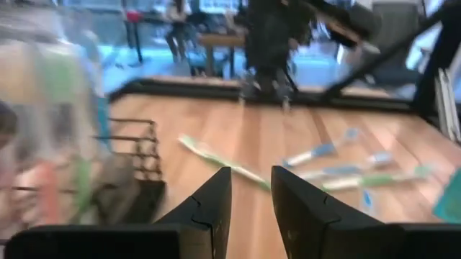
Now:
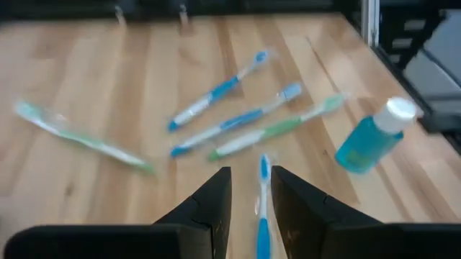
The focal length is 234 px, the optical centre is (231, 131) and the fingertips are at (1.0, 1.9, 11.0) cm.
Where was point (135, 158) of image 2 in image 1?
[258, 177]
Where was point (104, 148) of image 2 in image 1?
[236, 168]
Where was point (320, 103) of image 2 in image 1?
[409, 171]
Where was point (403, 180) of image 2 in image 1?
out of view
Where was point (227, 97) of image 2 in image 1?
[325, 155]
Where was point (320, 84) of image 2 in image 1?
[406, 158]
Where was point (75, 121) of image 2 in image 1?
[216, 151]
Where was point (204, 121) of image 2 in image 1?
[308, 167]
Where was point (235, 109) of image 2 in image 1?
[333, 164]
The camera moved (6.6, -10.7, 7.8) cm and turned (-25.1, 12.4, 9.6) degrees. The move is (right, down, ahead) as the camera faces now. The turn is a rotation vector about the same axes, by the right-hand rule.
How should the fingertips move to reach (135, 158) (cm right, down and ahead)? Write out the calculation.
Match in image 1: (258, 177)
Lens distortion: small
Without the rotation = (258, 177) rotated by (25.1, -12.4, -9.6) degrees = (205, 72)
Disparity in y = 72 − 158 = -86 px
Pixels from centre = 72 − 131 = -59 px
Depth = (focal length × move down − pixels from centre × move ahead) ÷ disparity = (234 × (-10.7) − (-59) × 7.8) ÷ (-86) = (-2503.8 − (-460.2)) ÷ (-86) = -2043.6 ÷ (-86) = 23.8 cm
Right of the camera ≈ -9.9 cm
Down from the camera ≈ 2.7 cm
Offset = (right, down, depth) − fingertips = (-9.9, 2.7, 23.8) − (1.0, 1.9, 11.0) = (-10.9, 0.8, 12.8) cm
Between the fingers? no
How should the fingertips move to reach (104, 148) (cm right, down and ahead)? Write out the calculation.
Match in image 1: (236, 168)
Lens distortion: small
Without the rotation = (236, 168) rotated by (25.1, -12.4, -9.6) degrees = (181, 66)
Disparity in y = 66 − 148 = -82 px
Pixels from centre = 66 − 131 = -65 px
Depth = (focal length × move down − pixels from centre × move ahead) ÷ disparity = (234 × (-10.7) − (-65) × 7.8) ÷ (-82) = (-2503.8 − (-507)) ÷ (-82) = -1996.8 ÷ (-82) = 24.4 cm
Right of the camera = (x − centre x) × depth ÷ focal length = (104 − 231) × 24.4 ÷ 234 = -13.2 cm
Down from the camera = (y − centre y) × depth ÷ focal length = (148 − 131) × 24.4 ÷ 234 = 1.8 cm
Offset = (right, down, depth) − fingertips = (-13.2, 1.8, 24.4) − (1.0, 1.9, 11.0) = (-14.2, -0.1, 13.4) cm
Between the fingers? no
